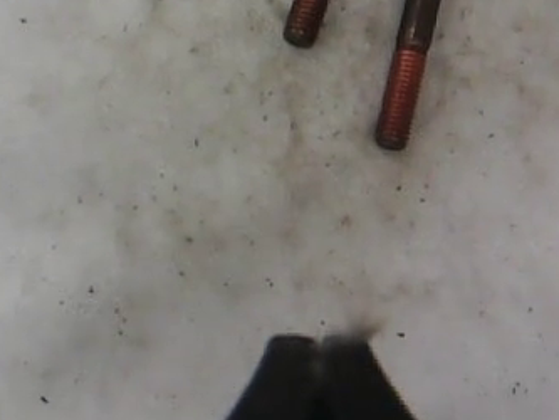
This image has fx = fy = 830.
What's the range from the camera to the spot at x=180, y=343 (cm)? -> 21.8cm
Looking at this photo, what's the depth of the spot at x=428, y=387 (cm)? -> 22.5cm
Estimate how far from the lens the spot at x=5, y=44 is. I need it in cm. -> 22.0cm
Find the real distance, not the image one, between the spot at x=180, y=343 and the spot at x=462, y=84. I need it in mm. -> 107mm
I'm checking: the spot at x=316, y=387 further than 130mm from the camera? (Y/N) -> N
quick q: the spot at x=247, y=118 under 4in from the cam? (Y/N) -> N
